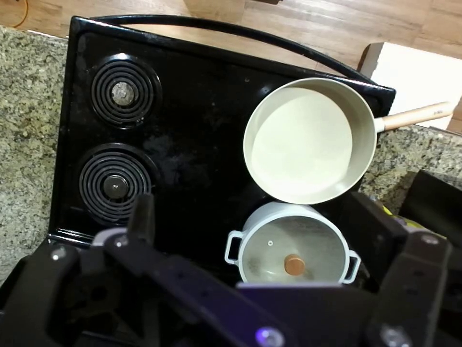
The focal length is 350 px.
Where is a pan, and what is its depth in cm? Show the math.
Position in the image: (303, 144)
Edges: (306, 78), (369, 165)
Span in pixels = √((369 − 306)² + (165 − 78)²) = 107 px
Physical span ≈ 19.6 cm
Distance = focal length × physical span ÷ span in pixels = 350 × 19.6 ÷ 107 = 64.1 cm
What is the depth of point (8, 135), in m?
0.769
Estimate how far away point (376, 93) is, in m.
0.694
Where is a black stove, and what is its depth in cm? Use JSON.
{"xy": [187, 144], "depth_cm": 72.1}
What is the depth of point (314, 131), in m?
0.683
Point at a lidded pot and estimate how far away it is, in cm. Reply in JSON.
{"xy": [283, 241], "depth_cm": 78.3}
